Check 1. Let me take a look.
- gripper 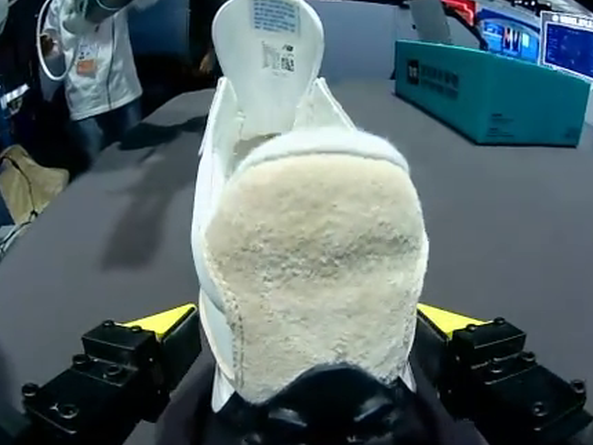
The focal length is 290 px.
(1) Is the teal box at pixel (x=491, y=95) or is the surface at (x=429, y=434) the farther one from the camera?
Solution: That would be the teal box at pixel (x=491, y=95).
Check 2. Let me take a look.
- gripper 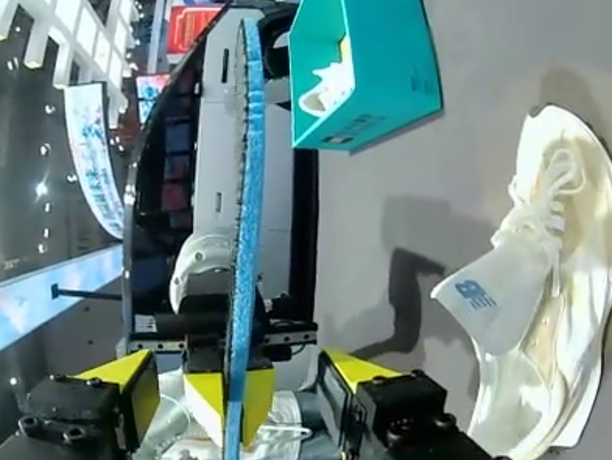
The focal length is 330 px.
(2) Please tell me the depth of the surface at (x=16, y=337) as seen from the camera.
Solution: About 4190 mm.
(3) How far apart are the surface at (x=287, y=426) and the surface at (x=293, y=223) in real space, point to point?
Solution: About 1790 mm.
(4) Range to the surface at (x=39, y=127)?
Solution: Roughly 4746 mm.
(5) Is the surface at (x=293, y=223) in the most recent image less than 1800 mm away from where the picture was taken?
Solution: No
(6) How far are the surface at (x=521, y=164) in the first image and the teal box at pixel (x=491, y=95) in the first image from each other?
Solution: 107 mm or so.
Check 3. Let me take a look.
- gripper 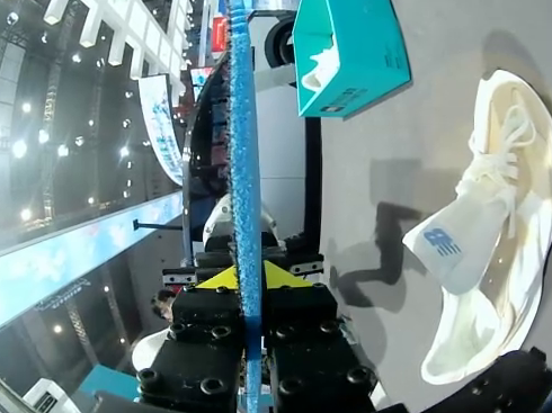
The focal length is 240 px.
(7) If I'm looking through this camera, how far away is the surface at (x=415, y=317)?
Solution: It's 335 mm away.
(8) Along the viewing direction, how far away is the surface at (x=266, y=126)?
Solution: 2537 mm.
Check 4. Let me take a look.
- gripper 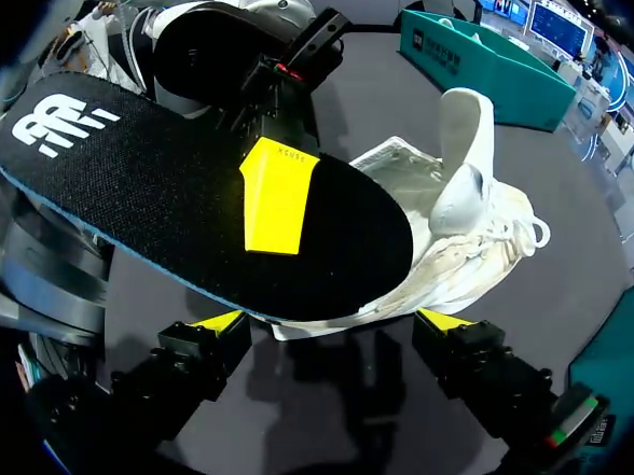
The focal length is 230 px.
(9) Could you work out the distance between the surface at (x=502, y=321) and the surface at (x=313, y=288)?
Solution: About 211 mm apart.
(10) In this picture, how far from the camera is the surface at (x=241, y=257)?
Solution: Approximately 74 mm.
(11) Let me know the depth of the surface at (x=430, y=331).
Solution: Around 93 mm.
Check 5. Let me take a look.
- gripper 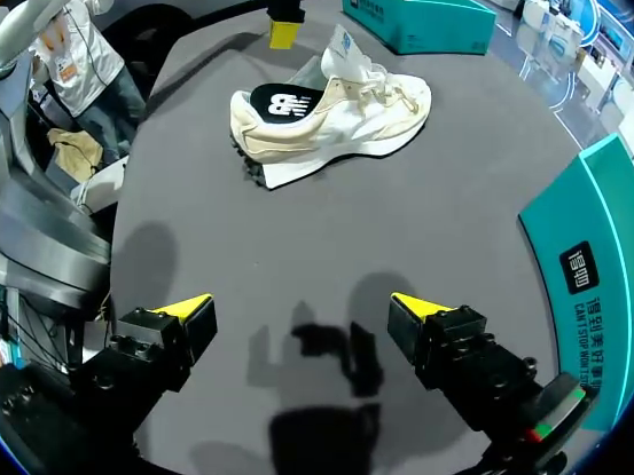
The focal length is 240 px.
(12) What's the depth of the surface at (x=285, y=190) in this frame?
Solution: Somewhere near 302 mm.
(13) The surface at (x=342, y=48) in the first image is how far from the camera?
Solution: Roughly 2229 mm from the viewpoint.
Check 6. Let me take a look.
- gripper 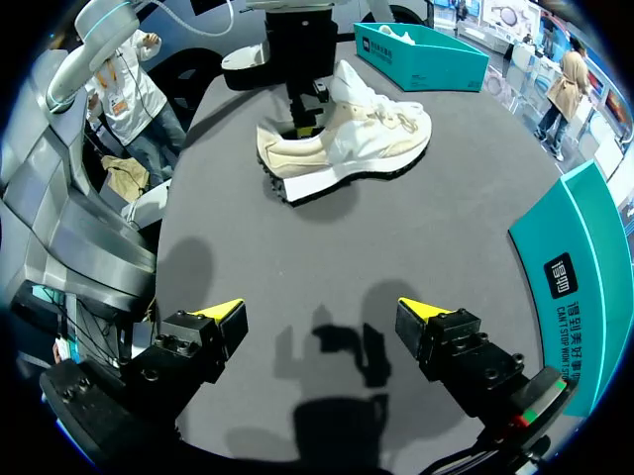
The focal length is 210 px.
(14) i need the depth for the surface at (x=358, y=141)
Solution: Close to 252 mm.
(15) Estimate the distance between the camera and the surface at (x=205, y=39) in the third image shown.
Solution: About 5925 mm from the camera.
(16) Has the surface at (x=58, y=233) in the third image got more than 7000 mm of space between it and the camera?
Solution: No
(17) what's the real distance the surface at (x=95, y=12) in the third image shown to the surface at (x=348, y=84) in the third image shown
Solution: Approximately 7002 mm.
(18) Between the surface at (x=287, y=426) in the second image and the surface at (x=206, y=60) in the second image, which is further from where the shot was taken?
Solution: The surface at (x=206, y=60) in the second image, I'd say.
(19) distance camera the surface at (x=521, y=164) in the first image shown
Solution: It's about 308 mm away.
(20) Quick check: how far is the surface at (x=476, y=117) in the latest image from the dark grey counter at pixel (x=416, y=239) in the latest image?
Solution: Around 400 mm, point to point.
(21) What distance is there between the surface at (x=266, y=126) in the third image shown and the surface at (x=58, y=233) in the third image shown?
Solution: It's about 5080 mm.
